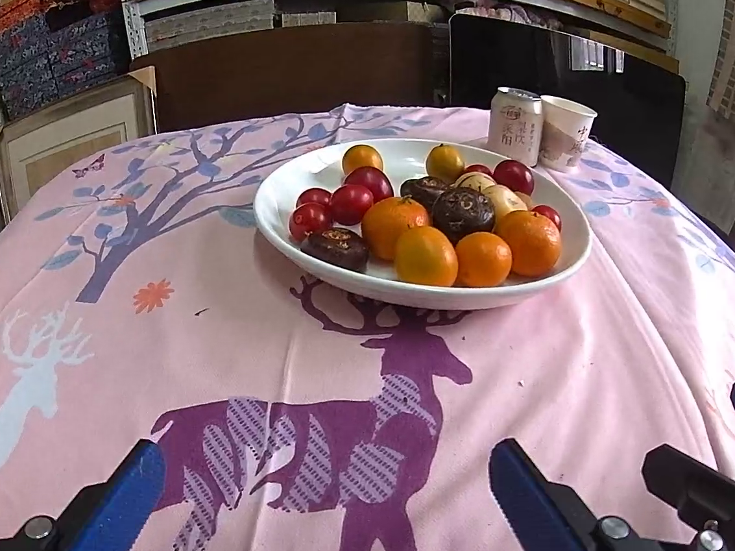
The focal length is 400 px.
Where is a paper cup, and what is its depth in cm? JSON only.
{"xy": [567, 121], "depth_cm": 34.5}
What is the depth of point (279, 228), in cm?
27.0
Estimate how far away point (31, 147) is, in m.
0.930
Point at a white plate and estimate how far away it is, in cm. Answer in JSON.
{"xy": [319, 167], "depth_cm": 34.4}
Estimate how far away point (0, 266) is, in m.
0.313
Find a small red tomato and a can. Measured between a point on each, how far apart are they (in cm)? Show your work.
Small red tomato: at (312, 217), depth ~ 25.8 cm
Can: at (514, 135), depth ~ 37.4 cm
Gap across the image ~ 26.4 cm
Depth gap = 37.4 - 25.8 = 11.6 cm
Straight-line distance = sqrt(gap across the image**2 + depth gap**2) = sqrt(26.4**2 + 11.6**2) = 28.8 cm
